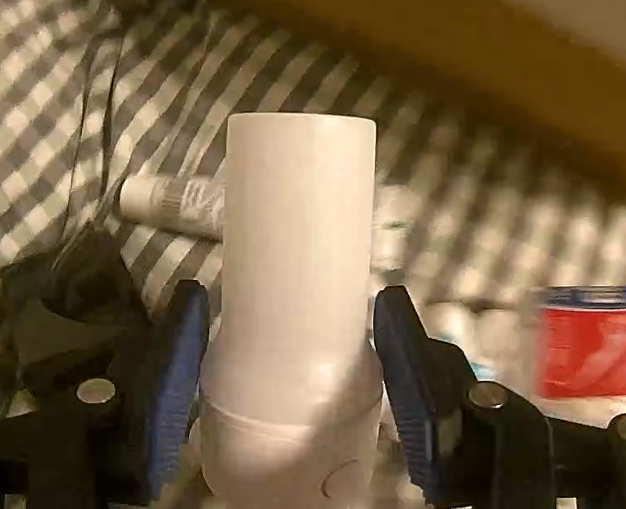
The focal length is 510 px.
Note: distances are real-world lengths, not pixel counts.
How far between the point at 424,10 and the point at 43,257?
0.565 ft

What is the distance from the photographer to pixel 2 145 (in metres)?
0.18

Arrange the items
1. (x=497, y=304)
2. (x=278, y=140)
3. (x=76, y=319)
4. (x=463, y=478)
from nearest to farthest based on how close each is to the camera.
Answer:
(x=463, y=478) < (x=278, y=140) < (x=76, y=319) < (x=497, y=304)

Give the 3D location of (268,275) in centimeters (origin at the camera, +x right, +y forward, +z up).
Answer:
(-0.9, 10.4, -0.4)

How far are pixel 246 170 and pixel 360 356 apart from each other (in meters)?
0.05

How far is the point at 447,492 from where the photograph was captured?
0.07 metres

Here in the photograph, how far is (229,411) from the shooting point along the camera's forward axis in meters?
0.11

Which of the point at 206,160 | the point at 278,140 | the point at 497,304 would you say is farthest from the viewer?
the point at 206,160

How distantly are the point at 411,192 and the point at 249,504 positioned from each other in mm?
138

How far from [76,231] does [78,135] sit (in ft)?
0.15

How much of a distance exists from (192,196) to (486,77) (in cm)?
12.5

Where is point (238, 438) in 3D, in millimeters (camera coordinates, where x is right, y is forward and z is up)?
(-16, 107, -41)

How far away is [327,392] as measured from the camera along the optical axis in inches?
4.18

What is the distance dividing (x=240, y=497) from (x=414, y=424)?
5.1 cm

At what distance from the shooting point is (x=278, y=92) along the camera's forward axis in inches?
8.67

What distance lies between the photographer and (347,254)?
0.351 feet

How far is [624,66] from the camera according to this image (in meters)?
0.14

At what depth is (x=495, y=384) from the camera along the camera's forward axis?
0.09 metres

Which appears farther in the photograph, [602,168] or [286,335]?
[602,168]

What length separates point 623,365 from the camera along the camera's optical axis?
0.13 metres

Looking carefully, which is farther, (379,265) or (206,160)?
(206,160)

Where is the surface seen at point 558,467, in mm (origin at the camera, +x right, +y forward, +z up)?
(41, 73, -37)

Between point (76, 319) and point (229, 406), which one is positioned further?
point (76, 319)
